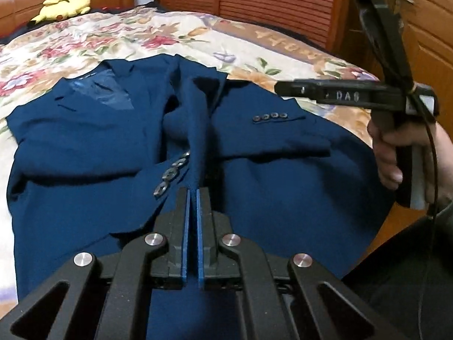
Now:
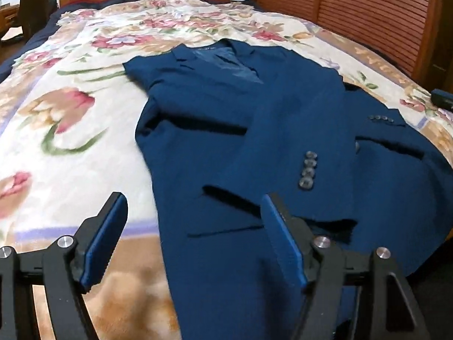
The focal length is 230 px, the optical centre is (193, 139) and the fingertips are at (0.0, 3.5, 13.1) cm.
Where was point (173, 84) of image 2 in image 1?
[33, 140]
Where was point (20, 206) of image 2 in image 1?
out of view
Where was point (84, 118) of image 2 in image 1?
out of view
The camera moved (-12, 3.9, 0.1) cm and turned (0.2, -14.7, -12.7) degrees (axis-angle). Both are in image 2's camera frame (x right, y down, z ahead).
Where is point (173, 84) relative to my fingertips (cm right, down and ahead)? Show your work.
Same point in image 1: (33, 140)
Lens distortion: too large to triangulate
Depth by eye: about 33.0 cm
Right of the camera: about -2.8 cm
Down from the camera: about -8.1 cm
From the fingertips = (right, down, depth) - fingertips = (-2.8, -8.1, 33.0) - (0.0, 3.5, 13.1) = (-2.8, -11.6, 19.9) cm
Between the fingers? no
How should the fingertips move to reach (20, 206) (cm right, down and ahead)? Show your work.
Same point in image 1: out of view, so can't triangulate
Depth by eye: about 16.9 cm
Right of the camera: about -16.7 cm
Down from the camera: about 6.6 cm
From the fingertips = (right, down, depth) - fingertips = (-16.7, 6.6, 16.9) - (0.0, 3.5, 13.1) = (-16.7, 3.1, 3.8) cm
Between the fingers? no
